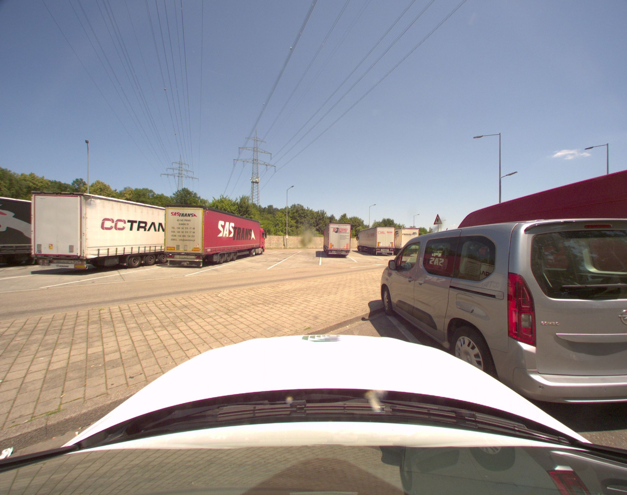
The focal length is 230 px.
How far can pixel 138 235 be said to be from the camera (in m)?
14.8

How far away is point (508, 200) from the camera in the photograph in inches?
212

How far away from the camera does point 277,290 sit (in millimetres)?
7277

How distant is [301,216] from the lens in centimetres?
5783

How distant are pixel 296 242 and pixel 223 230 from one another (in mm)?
33028

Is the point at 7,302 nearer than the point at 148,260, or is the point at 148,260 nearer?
the point at 7,302

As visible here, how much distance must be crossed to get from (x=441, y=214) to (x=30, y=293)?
20846mm

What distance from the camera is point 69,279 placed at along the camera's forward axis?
35.0 feet

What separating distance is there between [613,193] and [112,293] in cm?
1181

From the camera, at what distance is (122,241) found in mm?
13633

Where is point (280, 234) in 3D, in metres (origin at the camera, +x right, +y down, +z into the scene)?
(-8.09, -2.41, 50.59)

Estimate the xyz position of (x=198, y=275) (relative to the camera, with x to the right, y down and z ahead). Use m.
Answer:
(-6.33, 1.56, 12.47)

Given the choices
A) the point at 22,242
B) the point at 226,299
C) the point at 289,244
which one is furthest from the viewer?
the point at 289,244

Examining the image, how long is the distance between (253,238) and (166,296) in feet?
62.9

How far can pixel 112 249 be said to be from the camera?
1298 centimetres

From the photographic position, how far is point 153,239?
52.6 feet

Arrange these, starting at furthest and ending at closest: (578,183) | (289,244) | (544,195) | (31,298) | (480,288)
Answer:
(289,244)
(31,298)
(544,195)
(578,183)
(480,288)

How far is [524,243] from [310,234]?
55099 mm

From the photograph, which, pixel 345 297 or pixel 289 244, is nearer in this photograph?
pixel 345 297

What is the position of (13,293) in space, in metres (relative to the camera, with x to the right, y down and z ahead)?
(-10.25, 1.57, 7.89)

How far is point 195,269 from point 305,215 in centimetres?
4411

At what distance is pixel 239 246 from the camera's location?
21572 mm

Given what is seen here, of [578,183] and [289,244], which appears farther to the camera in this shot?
[289,244]
